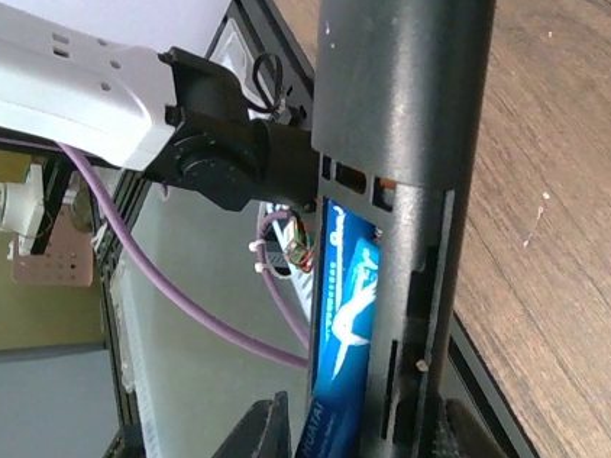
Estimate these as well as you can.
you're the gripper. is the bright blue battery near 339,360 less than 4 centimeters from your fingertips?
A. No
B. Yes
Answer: B.
